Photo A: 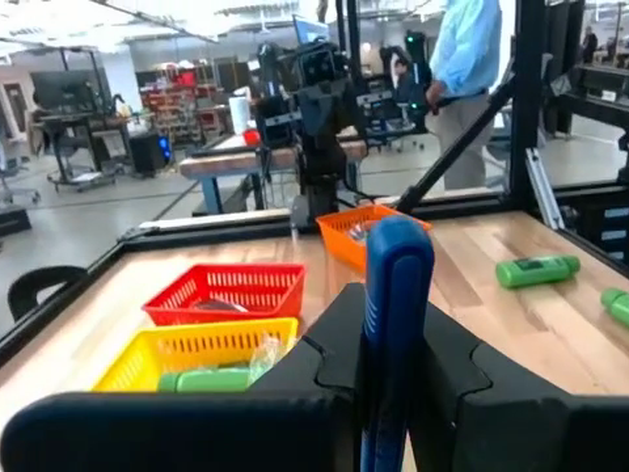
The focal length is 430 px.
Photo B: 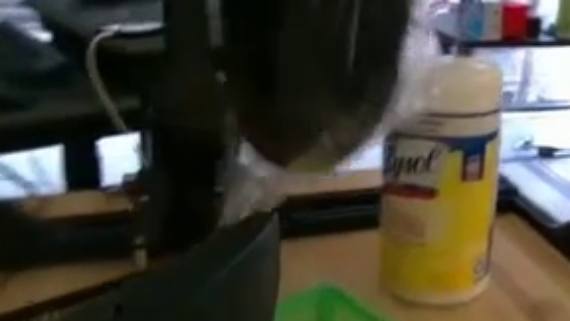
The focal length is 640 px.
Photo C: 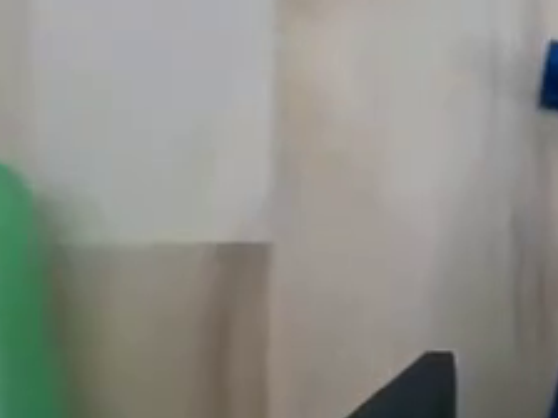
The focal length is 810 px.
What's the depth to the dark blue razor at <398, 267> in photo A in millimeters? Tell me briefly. The depth is 70 mm.
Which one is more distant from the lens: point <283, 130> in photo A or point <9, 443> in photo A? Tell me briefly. Point <283, 130> in photo A is further.
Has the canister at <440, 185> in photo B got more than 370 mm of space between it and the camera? Yes
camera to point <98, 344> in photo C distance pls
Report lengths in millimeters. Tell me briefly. It's 131 mm away.
